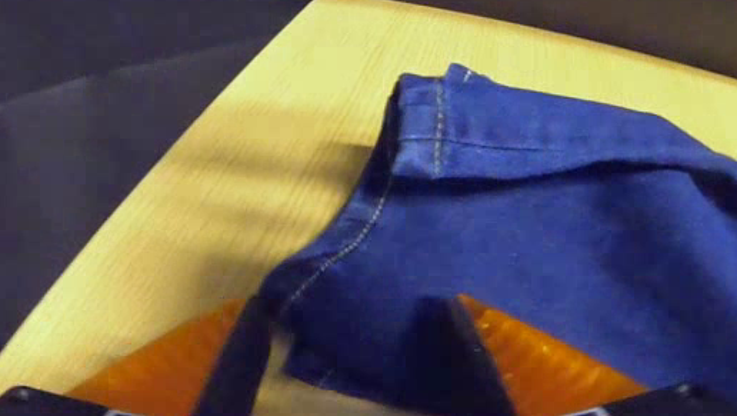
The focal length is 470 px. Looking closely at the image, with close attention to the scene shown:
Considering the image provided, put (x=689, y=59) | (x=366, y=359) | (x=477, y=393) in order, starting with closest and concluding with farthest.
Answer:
(x=477, y=393) → (x=366, y=359) → (x=689, y=59)

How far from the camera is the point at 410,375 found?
0.148 m

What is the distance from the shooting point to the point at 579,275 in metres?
0.173

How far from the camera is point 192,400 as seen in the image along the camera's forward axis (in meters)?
0.089

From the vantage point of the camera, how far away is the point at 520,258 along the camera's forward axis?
0.178 m

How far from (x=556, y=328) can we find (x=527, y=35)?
0.772ft

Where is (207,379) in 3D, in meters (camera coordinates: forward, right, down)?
(0.098, -0.037, 0.048)

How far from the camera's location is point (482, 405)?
9.9 cm

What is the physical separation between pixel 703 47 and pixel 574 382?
12.04 inches

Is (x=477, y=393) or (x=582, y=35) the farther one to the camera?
(x=582, y=35)

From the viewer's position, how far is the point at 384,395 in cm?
14.8

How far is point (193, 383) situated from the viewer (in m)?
0.095

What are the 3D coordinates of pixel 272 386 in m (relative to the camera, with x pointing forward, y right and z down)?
(0.152, -0.033, 0.075)

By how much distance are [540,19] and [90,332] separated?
0.345m

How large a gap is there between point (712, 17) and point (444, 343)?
11.31 inches

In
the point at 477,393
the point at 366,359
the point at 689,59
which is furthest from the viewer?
the point at 689,59

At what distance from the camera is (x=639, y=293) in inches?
6.42

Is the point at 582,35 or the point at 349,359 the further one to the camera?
the point at 582,35

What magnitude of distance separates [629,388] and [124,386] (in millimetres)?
115

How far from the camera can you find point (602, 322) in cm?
15.7

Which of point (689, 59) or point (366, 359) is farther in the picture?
point (689, 59)

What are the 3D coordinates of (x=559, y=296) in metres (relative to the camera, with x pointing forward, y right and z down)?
(0.168, 0.074, 0.043)

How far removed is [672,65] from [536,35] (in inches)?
4.57
